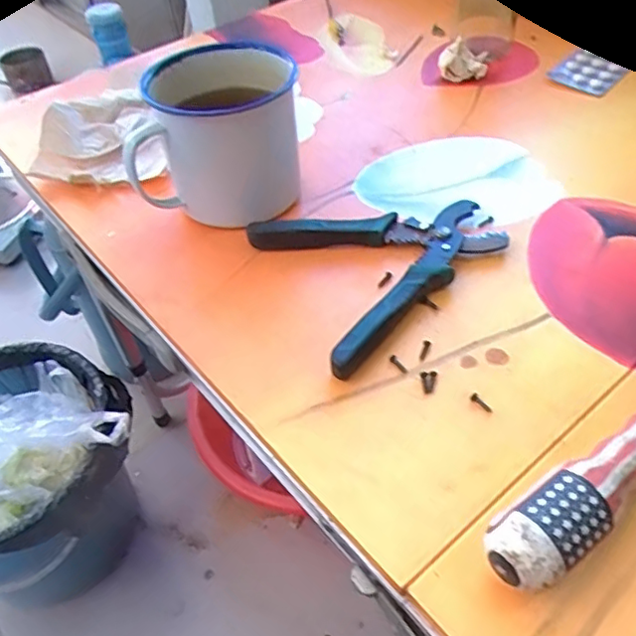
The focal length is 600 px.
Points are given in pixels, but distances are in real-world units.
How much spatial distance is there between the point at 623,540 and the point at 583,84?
427 mm

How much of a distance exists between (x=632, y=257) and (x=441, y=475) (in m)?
0.211

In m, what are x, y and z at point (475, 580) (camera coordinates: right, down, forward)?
(0.070, 0.117, 0.266)

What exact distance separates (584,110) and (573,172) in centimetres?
9.3

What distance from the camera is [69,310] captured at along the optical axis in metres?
0.968

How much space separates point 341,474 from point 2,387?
0.655 meters

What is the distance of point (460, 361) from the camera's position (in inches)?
13.70

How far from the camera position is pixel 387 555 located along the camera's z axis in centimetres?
27.7

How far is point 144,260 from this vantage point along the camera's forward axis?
40.8 cm

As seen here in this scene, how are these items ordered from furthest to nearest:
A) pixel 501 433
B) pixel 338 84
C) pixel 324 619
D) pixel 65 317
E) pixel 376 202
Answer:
pixel 65 317 > pixel 324 619 > pixel 338 84 > pixel 376 202 > pixel 501 433

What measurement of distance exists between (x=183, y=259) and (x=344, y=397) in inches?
6.24

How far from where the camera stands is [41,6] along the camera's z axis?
5.669 feet

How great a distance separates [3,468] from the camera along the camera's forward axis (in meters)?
0.680

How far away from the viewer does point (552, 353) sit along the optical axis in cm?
34.6

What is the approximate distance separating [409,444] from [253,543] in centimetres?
59.4

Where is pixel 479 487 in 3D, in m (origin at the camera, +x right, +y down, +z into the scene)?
(0.080, 0.084, 0.294)

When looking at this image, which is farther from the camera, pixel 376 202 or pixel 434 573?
pixel 376 202

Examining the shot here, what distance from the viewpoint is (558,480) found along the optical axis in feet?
0.854

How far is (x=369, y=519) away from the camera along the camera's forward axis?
0.289 meters

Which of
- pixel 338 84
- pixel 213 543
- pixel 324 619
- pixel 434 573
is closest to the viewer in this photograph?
pixel 434 573

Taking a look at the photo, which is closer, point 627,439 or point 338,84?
point 627,439

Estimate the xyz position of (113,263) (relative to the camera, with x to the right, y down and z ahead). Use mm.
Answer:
(-139, -37, 406)

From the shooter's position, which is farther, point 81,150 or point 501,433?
point 81,150
